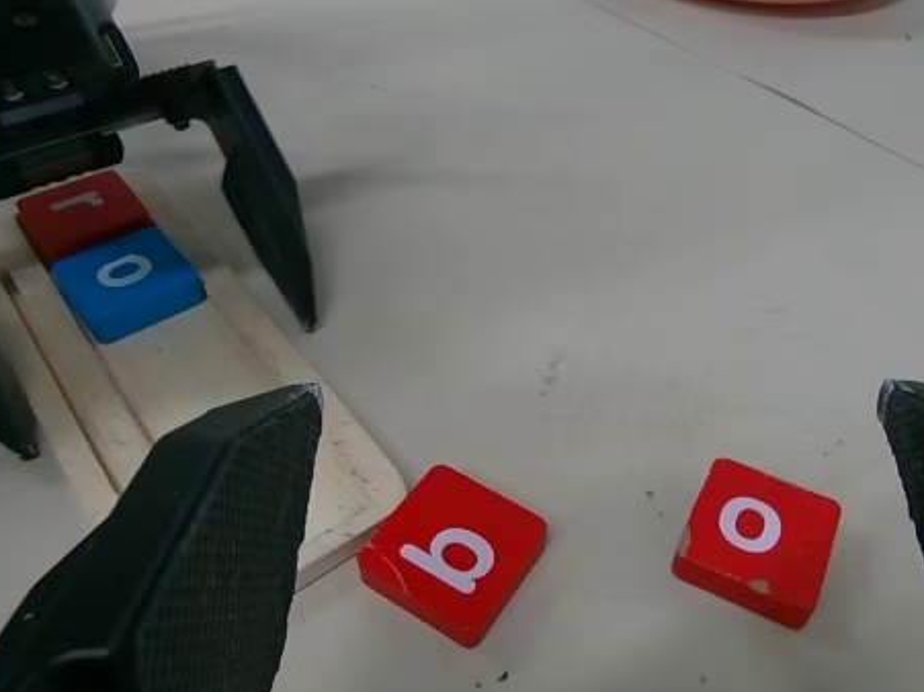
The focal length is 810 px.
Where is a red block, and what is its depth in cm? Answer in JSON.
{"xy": [455, 551], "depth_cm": 16.8}
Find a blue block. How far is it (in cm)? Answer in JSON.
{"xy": [132, 281], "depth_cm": 21.9}
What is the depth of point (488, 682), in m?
0.156
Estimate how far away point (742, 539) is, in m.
0.172
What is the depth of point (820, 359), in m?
0.225
